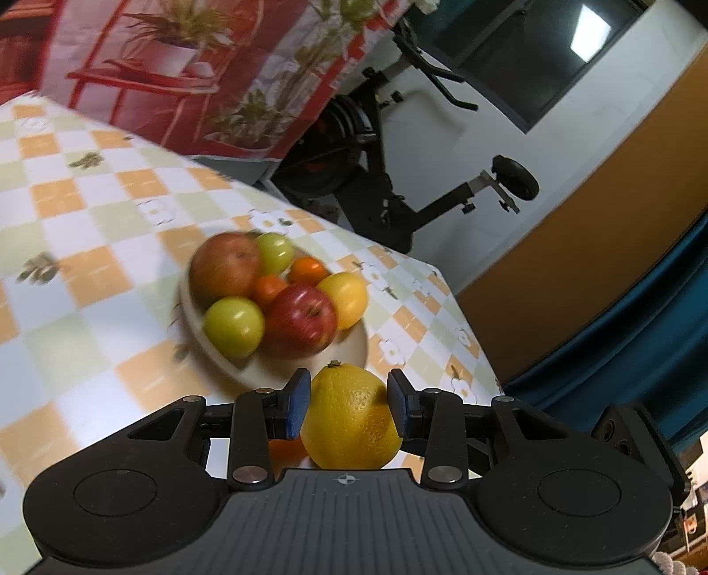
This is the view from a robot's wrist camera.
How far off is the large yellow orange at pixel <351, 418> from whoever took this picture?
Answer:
~14.5 cm.
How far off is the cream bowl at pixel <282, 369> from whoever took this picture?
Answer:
~28.4 cm.
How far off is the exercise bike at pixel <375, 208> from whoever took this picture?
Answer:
~127.1 cm.
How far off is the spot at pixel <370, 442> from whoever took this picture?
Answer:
~14.2 cm.
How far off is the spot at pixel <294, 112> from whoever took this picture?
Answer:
~108.4 cm.
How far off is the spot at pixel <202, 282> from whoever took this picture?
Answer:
~24.7 cm.
